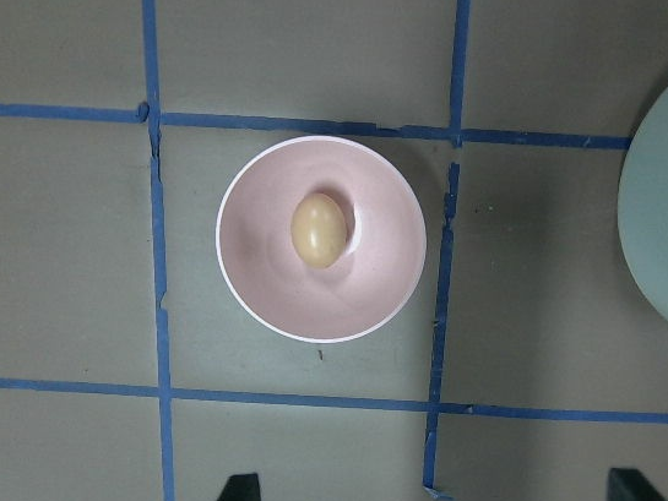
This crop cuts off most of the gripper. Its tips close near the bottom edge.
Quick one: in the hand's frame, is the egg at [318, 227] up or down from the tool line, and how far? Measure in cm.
Up by 6.9 centimetres
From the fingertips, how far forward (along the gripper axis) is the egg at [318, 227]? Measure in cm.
~28.0 centimetres
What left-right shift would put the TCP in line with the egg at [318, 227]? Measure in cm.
Left by 6.6 centimetres
